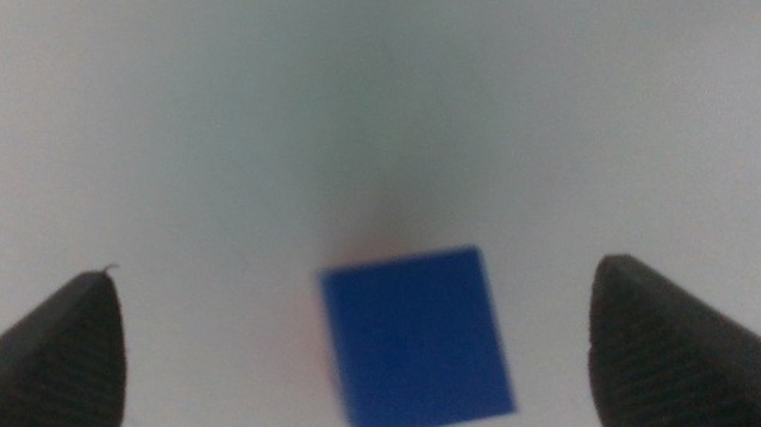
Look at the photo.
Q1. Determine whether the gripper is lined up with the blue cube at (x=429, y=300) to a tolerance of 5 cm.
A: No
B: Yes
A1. A

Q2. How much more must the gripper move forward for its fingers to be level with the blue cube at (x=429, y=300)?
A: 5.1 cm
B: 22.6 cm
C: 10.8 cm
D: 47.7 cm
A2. C

